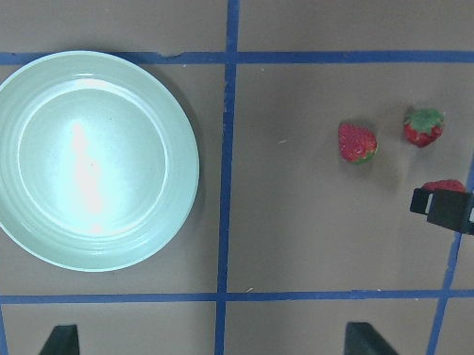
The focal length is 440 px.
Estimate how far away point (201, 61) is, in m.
0.384
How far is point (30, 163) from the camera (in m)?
0.405
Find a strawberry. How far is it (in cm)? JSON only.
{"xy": [424, 123], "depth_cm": 38.2}
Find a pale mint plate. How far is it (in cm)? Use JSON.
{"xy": [87, 158], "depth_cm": 40.6}
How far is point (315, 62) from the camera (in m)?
0.386
